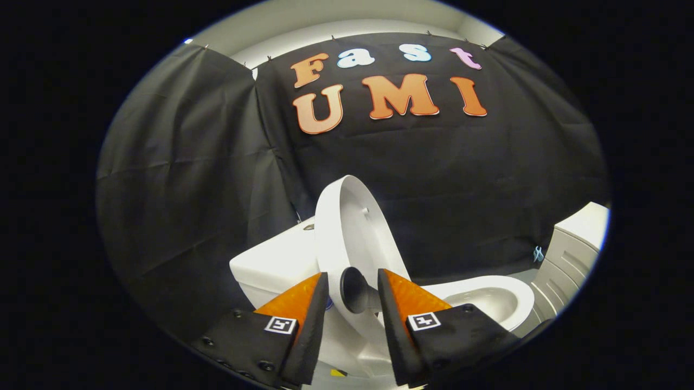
Estimate the extra distance from the camera to pixel column 268, row 103 compared with pixel column 342, row 78. 146 millimeters
I'd like the distance from the camera to pixel column 367, row 93. 913 millimeters
Check whether the distance from the camera to pixel column 500, row 182 is below 400 millimeters. Answer yes or no. No
At what distance from the camera does pixel column 460, row 257 appear? 1052 millimeters
What's the camera depth reading for pixel column 392, row 71? 823 millimeters
